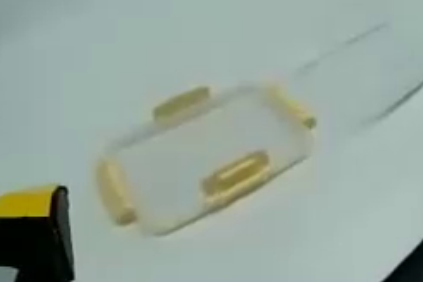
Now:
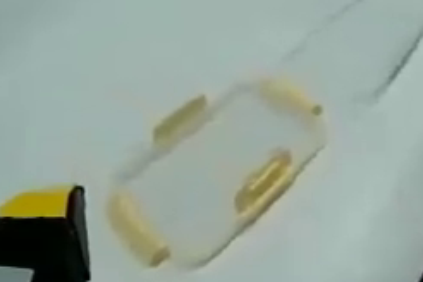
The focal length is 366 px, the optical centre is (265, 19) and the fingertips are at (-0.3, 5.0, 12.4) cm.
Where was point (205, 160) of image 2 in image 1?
[193, 146]
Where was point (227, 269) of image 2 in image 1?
[190, 243]
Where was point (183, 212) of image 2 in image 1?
[159, 186]
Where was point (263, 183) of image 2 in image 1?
[235, 175]
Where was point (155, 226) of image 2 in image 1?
[132, 192]
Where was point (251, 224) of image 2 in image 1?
[219, 210]
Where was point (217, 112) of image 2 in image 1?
[218, 106]
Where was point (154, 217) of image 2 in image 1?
[134, 186]
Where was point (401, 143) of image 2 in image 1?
[384, 170]
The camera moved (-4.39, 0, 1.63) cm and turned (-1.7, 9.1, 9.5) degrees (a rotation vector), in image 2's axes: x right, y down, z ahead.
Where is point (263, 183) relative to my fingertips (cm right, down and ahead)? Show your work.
In image 1: (235, 175)
Lens distortion: significant, but it mostly cancels in the depth
Without the rotation = (235, 175) rotated by (1.7, -9.1, -9.5) degrees = (202, 173)
Shift in x = 202 - 263 = -61 px
Pixels from centre = 202 - 265 = -63 px
Depth = (focal length * move right - pixels from centre * move ahead) / shift = (366 * (-4.39) - (-63) * 1.63) / (-61) = (-1606.74 - (-102.69)) / (-61) = -1504.05 / (-61) = 24.7 cm
Right of the camera: about -0.1 cm
Down from the camera: about 11.9 cm
From the fingertips = (right, down, depth) - fingertips = (-0.1, 11.9, 24.7) - (-0.3, 5.0, 12.4) = (0.2, 6.9, 12.3) cm
Between the fingers? no
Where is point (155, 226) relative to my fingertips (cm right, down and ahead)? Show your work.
In image 1: (132, 192)
Lens distortion: significant, but it mostly cancels in the depth
Without the rotation = (132, 192) rotated by (1.7, -9.1, -9.5) degrees = (97, 215)
Shift in x = 97 - 155 = -58 px
Pixels from centre = 97 - 265 = -168 px
Depth = (focal length * move right - pixels from centre * move ahead) / shift = (366 * (-4.39) - (-168) * 1.63) / (-58) = (-1606.74 - (-273.84)) / (-58) = -1332.9 / (-58) = 23.0 cm
Right of the camera: about -8.1 cm
Down from the camera: about 15.2 cm
From the fingertips = (right, down, depth) - fingertips = (-8.1, 15.2, 23.0) - (-0.3, 5.0, 12.4) = (-7.8, 10.2, 10.6) cm
Between the fingers? no
